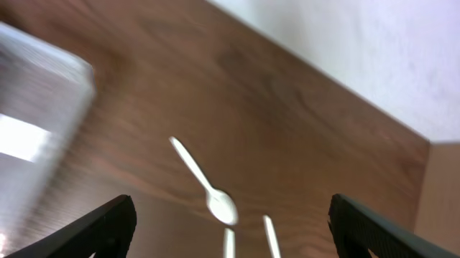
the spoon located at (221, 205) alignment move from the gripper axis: Left: 13 millimetres and down: 205 millimetres.
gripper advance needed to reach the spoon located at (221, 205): 224 millimetres.
